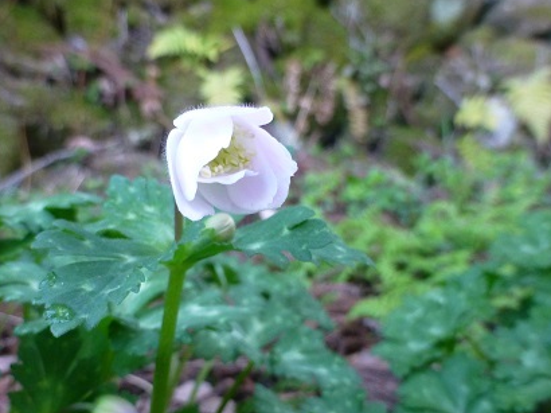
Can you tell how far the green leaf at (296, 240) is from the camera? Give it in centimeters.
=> 14.4 cm
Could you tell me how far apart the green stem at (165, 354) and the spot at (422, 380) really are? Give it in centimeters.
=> 7.8 cm
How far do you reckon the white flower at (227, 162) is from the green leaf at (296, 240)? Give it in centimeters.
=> 2.1 cm
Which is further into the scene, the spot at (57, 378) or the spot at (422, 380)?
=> the spot at (422, 380)
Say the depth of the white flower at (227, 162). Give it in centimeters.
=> 14.6 cm
